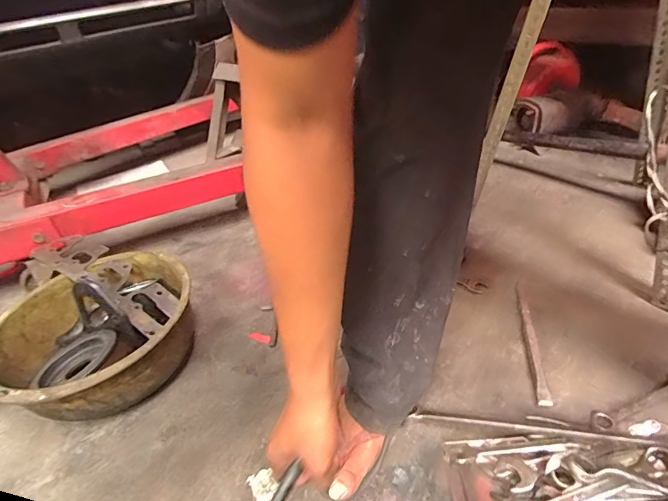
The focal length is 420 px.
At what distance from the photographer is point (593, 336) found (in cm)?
66.1

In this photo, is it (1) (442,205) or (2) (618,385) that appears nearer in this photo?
(1) (442,205)

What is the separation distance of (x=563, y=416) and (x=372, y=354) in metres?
0.295

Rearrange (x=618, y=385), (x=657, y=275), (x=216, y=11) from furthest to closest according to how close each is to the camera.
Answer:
(x=216, y=11) > (x=657, y=275) > (x=618, y=385)

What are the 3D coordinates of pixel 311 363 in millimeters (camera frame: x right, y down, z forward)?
(-19, 100, 376)

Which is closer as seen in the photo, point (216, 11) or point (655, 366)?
point (655, 366)

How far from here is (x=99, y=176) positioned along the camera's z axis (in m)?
1.533

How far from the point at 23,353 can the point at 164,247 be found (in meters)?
0.404

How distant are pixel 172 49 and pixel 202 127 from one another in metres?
0.278

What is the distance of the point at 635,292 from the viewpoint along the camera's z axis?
0.718 metres

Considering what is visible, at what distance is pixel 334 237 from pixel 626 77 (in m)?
1.401

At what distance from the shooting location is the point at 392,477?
1.768ft

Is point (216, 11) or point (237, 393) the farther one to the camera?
point (216, 11)

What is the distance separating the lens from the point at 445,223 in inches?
18.26

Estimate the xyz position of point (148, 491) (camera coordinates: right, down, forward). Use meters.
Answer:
(-0.245, 0.322, 0.577)

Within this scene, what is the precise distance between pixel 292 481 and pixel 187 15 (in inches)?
50.23

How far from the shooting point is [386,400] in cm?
53.0

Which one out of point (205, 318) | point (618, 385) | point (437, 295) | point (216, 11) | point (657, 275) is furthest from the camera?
point (216, 11)

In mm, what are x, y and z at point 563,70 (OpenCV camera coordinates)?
(760, -595, 1338)

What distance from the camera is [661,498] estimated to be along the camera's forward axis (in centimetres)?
41.2

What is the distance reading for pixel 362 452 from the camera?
0.531 m

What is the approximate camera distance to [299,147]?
0.284m

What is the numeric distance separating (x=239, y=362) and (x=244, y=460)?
180 mm
